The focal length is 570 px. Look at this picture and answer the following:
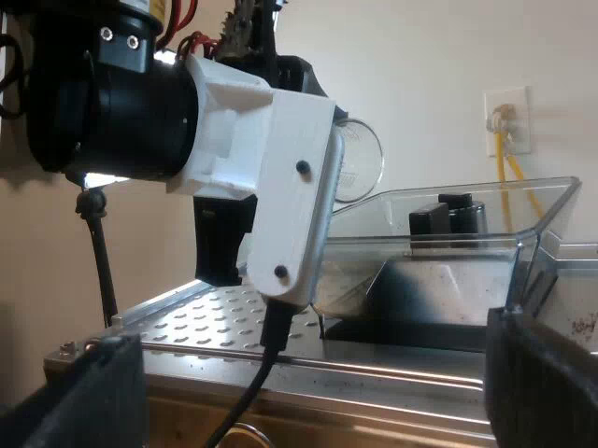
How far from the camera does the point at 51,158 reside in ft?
0.773

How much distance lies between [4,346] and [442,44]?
169.3cm

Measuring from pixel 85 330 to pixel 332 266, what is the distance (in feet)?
5.231

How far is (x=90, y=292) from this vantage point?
166.3 cm

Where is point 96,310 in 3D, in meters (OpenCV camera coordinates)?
(-0.612, 0.221, 1.667)

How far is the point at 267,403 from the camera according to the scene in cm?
25.9

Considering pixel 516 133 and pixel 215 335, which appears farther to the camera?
pixel 516 133

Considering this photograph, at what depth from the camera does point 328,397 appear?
0.795 feet

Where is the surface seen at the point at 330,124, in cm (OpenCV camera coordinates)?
(0.9, -4.5, 23.6)

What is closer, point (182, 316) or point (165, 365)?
point (165, 365)

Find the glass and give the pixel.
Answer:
[360, 159]

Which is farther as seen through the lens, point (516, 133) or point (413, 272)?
point (516, 133)

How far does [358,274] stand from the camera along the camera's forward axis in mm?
281

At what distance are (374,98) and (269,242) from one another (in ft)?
3.089

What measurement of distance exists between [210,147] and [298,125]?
0.047 m

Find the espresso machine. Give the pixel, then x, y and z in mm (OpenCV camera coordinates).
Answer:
[206, 322], at (-66, 57, 371)

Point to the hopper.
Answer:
(448, 233)

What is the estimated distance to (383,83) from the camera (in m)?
1.117

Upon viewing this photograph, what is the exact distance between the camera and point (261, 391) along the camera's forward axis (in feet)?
0.856

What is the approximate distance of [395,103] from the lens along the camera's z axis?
3.648 ft
